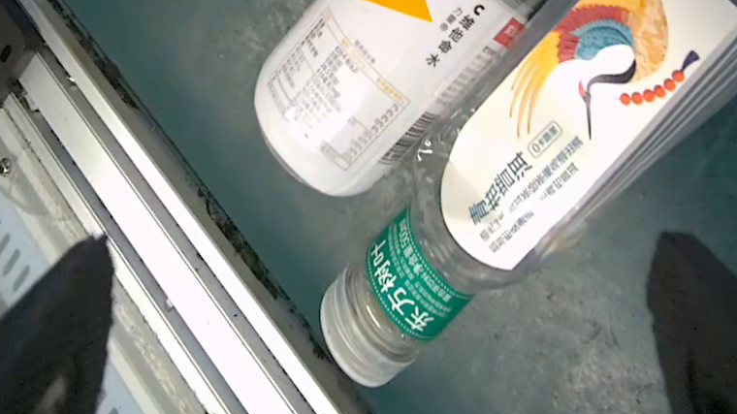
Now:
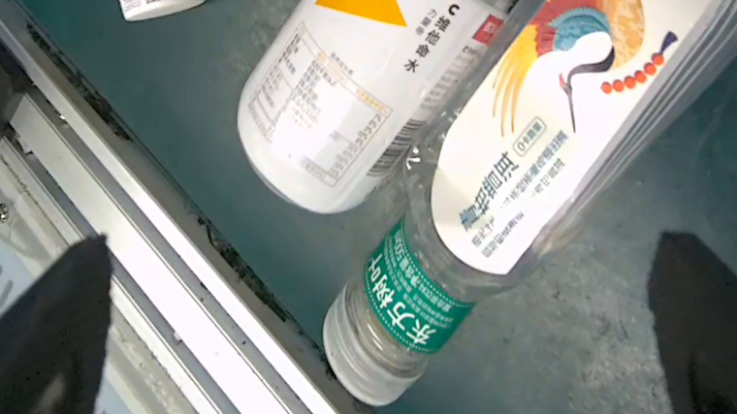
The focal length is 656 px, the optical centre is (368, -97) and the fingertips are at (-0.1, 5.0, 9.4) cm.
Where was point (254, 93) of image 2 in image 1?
[274, 72]
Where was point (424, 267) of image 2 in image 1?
[428, 256]
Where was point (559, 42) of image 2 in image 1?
[581, 50]
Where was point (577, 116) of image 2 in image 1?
[594, 124]
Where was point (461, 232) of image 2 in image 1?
[469, 225]
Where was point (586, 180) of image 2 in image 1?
[597, 187]
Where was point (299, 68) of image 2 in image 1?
[321, 52]
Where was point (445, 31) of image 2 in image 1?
[468, 30]
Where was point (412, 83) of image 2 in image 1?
[431, 78]
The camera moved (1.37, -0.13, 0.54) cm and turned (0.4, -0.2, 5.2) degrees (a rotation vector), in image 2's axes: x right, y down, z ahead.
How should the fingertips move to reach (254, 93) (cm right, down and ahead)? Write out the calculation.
Match in image 1: (274, 72)
Lens distortion: small
With the camera's turn undone = (274, 72) rotated by (-0.4, 0.2, -5.2) degrees = (292, 85)
Parallax in x = 292 - 254 = 38 px
Pixels from centre = 292 - 368 = -76 px
Depth = (focal length * move right - pixels from centre * move ahead) / parallax = (656 * 1.37 - (-76) * 0.54) / 38 = (898.72 - (-41.04)) / 38 = 939.76 / 38 = 24.7 cm
Right of the camera ~ -4.3 cm
Down from the camera ~ 6.7 cm
From the fingertips = (right, down, depth) - fingertips = (-4.3, 6.7, 24.7) - (-0.1, 5.0, 9.4) = (-4.2, 1.7, 15.3) cm
Between the fingers? no
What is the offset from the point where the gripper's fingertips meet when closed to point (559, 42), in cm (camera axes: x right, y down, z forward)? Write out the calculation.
Match in image 1: (581, 50)
Lens distortion: small
With the camera's turn undone = (581, 50) rotated by (-0.4, 0.2, -5.2) degrees = (597, 35)
Parallax in x = 597 - 559 = 38 px
Pixels from centre = 597 - 368 = 229 px
Depth = (focal length * move right - pixels from centre * move ahead) / parallax = (656 * 1.37 - 229 * 0.54) / 38 = (898.72 - 123.66) / 38 = 775.06 / 38 = 20.4 cm
Right of the camera ~ 5.9 cm
Down from the camera ~ 4.0 cm
From the fingertips = (right, down, depth) - fingertips = (5.9, 4.0, 20.4) - (-0.1, 5.0, 9.4) = (6.0, -1.0, 11.0) cm
Between the fingers? no
